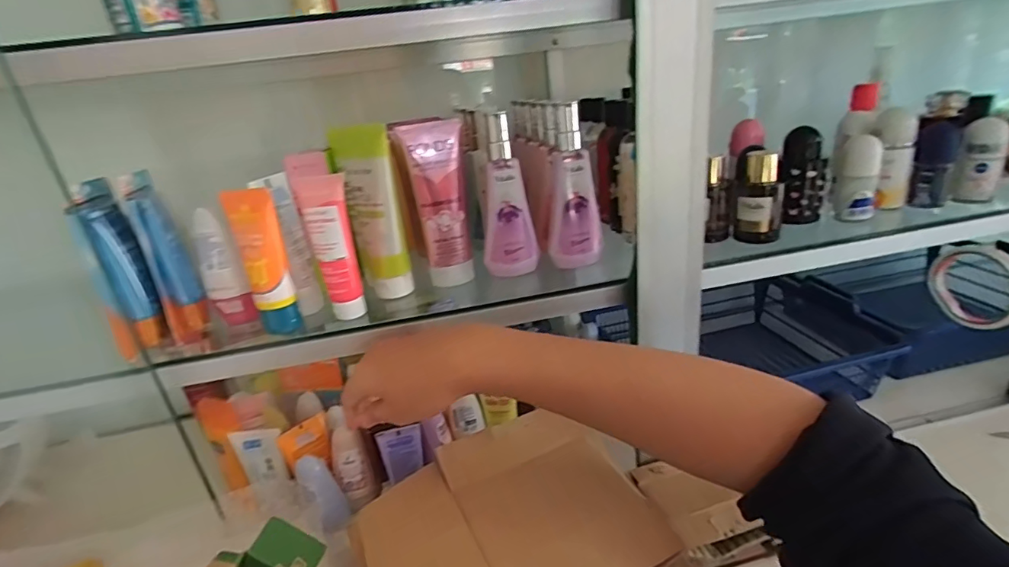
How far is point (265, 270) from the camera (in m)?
0.411
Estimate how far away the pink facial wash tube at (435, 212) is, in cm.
47.8
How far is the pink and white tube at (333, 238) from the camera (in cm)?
43.2
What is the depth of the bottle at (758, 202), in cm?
49.6
